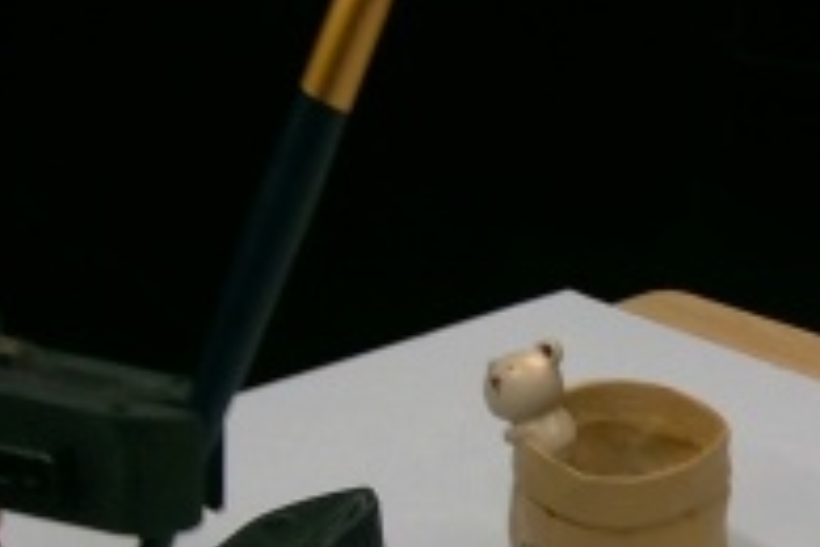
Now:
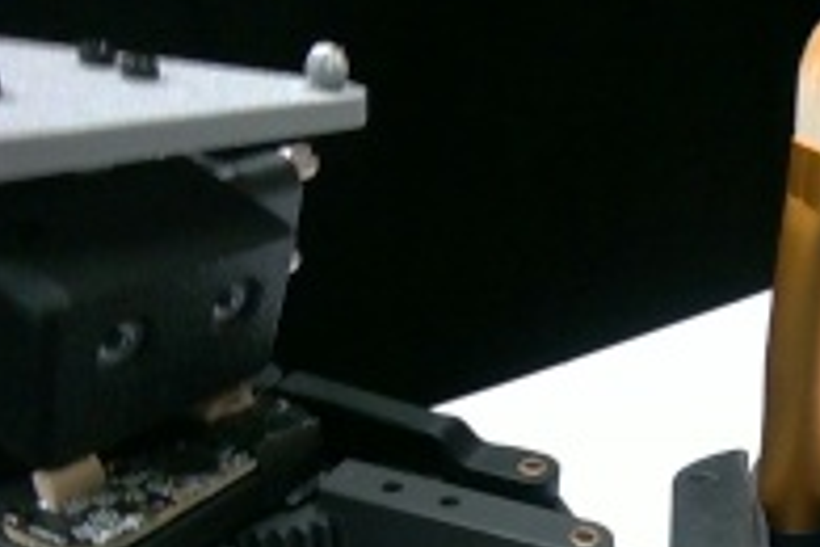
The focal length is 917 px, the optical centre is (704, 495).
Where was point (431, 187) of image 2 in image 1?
[103, 188]
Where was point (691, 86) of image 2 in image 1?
[406, 103]
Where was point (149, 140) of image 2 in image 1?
out of view
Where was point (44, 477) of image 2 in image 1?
out of view
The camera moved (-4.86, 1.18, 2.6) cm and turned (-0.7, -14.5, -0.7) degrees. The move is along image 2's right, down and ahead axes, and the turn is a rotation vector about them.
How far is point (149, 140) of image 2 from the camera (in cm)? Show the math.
Match in image 1: out of view, so can't triangulate
Depth: about 12.2 cm
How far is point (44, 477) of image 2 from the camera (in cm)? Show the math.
Match in image 1: out of view, so can't triangulate
Depth: about 12.8 cm
